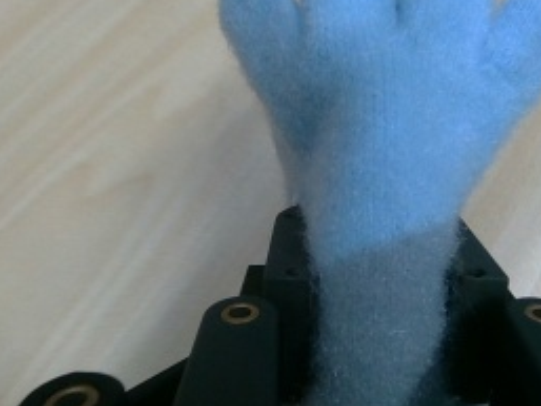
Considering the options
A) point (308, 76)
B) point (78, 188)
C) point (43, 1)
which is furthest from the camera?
point (43, 1)

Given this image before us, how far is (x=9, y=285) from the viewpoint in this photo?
159mm

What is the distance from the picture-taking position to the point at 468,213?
153 mm

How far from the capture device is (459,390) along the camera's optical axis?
77 mm

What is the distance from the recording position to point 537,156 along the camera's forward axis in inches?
6.20

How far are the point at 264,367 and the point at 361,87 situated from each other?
6.0 cm

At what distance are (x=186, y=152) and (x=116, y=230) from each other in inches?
1.41

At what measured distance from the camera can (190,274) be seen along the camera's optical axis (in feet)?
0.507

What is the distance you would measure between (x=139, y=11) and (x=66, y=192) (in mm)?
80

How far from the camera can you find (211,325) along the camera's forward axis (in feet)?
0.232

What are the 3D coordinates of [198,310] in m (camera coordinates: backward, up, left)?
(-0.150, -0.035, 0.023)

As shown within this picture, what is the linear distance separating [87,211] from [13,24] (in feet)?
0.292

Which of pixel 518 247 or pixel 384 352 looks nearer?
pixel 384 352

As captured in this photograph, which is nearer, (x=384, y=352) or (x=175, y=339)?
(x=384, y=352)

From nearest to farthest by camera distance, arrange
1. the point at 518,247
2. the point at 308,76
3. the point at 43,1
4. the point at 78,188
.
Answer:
the point at 308,76, the point at 518,247, the point at 78,188, the point at 43,1

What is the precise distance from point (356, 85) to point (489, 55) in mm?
35

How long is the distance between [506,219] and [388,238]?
3.55 inches

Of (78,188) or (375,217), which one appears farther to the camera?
(78,188)

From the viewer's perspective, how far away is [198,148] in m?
0.170

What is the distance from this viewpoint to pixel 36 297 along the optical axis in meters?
0.156

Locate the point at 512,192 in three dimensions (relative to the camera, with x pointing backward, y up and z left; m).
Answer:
(-0.154, 0.004, -0.086)

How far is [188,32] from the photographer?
18.8 cm

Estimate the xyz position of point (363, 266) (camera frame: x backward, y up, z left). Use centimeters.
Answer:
(-8.3, -1.2, -1.7)
